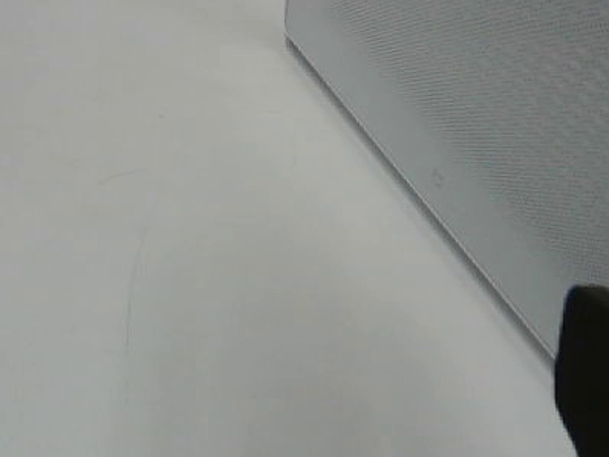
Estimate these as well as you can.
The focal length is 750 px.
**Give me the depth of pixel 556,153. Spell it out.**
three hundred forty-two millimetres

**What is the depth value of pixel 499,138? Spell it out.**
three hundred seventy-two millimetres

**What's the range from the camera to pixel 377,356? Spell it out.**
three hundred ninety-two millimetres

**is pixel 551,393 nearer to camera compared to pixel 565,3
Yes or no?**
no

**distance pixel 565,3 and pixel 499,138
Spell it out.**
eighty millimetres

